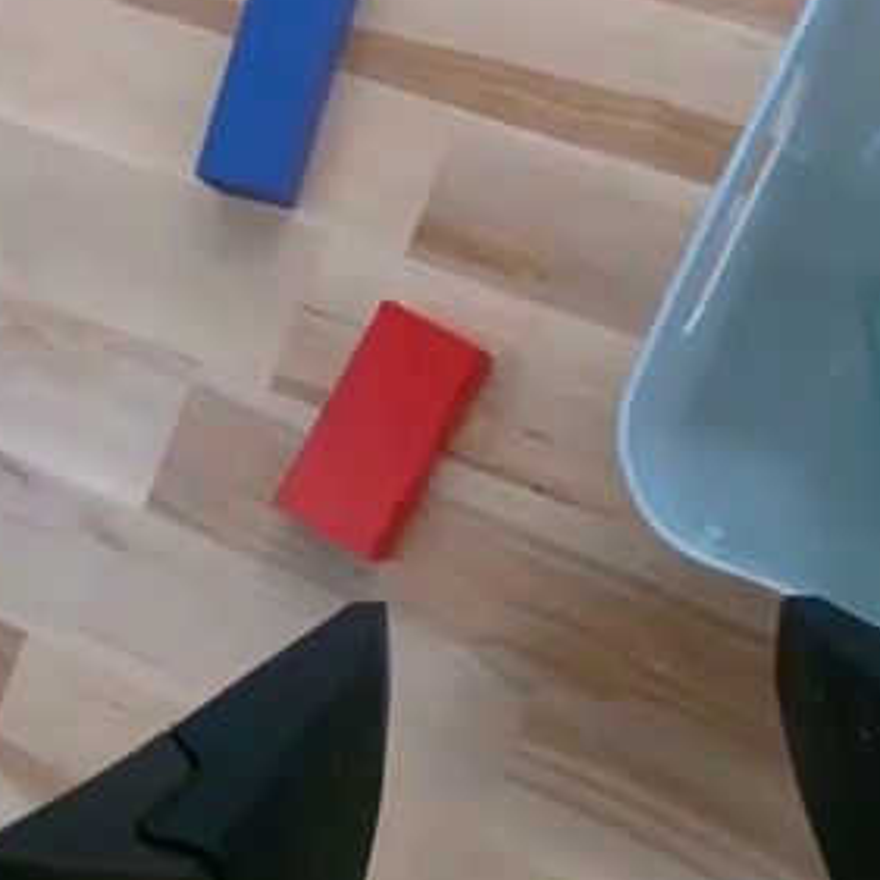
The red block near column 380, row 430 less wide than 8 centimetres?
Yep
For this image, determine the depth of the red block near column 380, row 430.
25.7 centimetres
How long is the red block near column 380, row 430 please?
6.0 centimetres
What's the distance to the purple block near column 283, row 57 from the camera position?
27.3 centimetres
